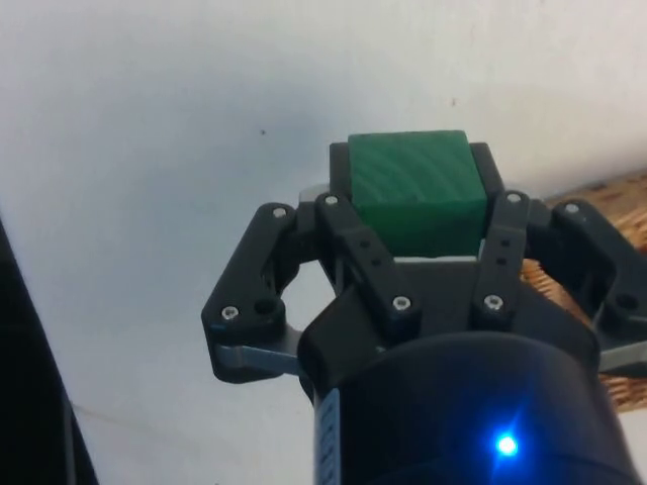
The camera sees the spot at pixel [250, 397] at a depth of 54.0 centimeters.
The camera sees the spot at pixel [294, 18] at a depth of 33.0 centimeters.
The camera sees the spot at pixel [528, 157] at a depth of 38.4 centimeters.
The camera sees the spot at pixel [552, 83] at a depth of 35.3 centimeters.
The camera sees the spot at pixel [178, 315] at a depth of 47.5 centimeters.
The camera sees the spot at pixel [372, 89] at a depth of 35.6 centimeters.
